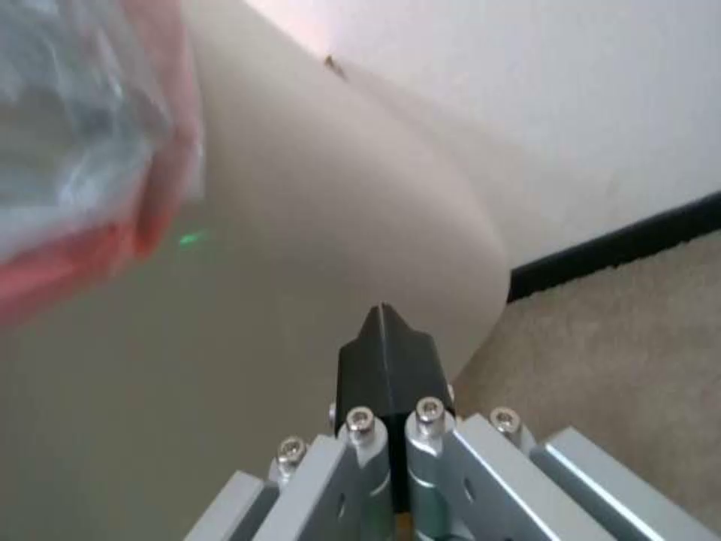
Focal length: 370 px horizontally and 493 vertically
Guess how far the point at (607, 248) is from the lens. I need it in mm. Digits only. 628
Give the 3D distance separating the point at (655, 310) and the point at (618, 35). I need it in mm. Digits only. 318
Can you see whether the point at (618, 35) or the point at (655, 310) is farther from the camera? point at (655, 310)
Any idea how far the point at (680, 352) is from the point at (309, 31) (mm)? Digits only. 644
